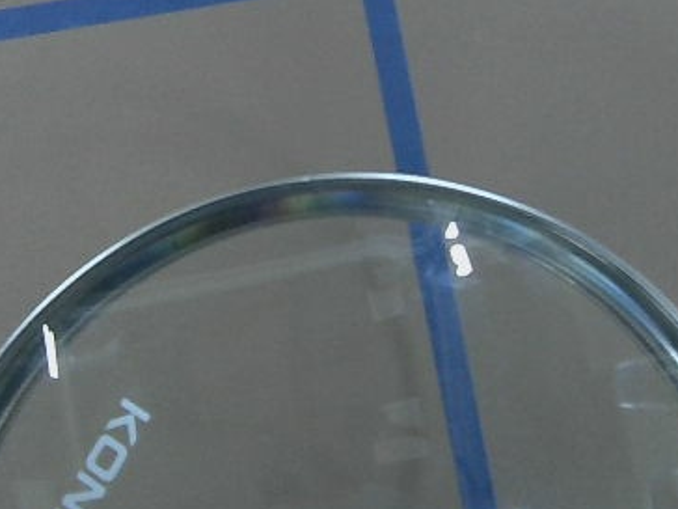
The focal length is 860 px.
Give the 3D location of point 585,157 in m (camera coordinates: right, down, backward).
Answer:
(0.078, -0.031, -0.274)

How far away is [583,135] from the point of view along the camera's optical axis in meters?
0.275

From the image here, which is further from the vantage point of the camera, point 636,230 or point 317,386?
point 636,230

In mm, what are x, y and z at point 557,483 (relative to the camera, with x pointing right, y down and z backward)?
(62, 65, -250)

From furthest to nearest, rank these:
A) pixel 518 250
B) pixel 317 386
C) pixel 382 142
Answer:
pixel 382 142 > pixel 317 386 > pixel 518 250

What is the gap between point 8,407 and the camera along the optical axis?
19.0 centimetres

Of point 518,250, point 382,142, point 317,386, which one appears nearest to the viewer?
point 518,250

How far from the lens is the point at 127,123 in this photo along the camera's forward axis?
26.7cm

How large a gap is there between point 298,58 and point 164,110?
0.149 feet

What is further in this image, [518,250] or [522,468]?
[522,468]

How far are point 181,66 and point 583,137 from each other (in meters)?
0.129

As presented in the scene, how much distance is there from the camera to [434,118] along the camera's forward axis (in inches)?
10.73

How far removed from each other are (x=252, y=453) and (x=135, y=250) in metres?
0.081

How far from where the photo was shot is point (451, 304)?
0.255 meters

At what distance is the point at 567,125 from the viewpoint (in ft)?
0.901

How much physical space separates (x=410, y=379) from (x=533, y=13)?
0.123 meters

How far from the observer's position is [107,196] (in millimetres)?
266

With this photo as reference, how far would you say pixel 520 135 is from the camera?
0.274 m

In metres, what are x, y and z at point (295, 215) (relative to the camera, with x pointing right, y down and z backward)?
(-0.010, -0.009, -0.194)

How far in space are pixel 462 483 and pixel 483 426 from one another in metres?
0.018

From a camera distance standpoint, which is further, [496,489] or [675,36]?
[675,36]

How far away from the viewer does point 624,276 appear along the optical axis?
191 millimetres

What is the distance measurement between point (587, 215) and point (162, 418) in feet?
0.470
